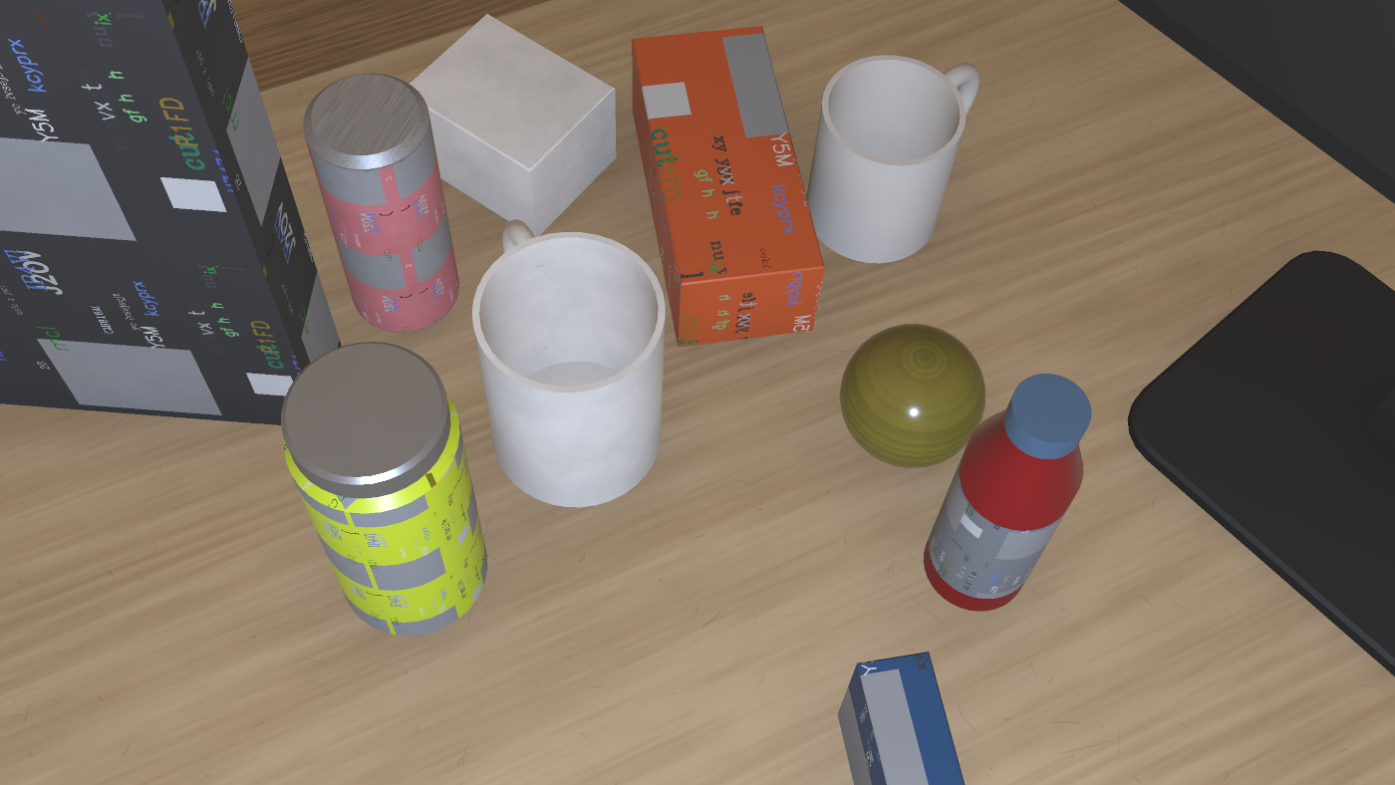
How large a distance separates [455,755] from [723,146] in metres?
0.31

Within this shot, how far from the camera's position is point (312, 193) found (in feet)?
2.52

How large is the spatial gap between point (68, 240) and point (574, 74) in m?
0.27

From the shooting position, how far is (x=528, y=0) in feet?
6.05

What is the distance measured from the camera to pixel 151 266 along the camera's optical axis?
0.59 m

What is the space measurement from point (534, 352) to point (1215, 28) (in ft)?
1.10

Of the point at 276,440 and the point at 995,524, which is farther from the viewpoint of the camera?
the point at 276,440

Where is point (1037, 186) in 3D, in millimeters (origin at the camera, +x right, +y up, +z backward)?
(182, 110, -788)

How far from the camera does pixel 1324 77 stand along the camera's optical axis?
59.6cm

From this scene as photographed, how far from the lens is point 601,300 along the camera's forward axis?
0.67 metres

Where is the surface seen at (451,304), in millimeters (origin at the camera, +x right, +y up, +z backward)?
(-121, 44, -728)

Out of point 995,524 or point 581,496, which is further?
point 581,496

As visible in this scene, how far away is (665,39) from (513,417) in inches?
9.50

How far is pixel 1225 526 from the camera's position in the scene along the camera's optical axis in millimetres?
686

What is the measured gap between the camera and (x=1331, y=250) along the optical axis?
2.538 ft

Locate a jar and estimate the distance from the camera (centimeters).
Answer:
(387, 485), 52.6 centimeters

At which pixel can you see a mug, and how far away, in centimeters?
[571, 339], 69.9 centimeters

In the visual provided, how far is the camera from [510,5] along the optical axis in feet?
6.03
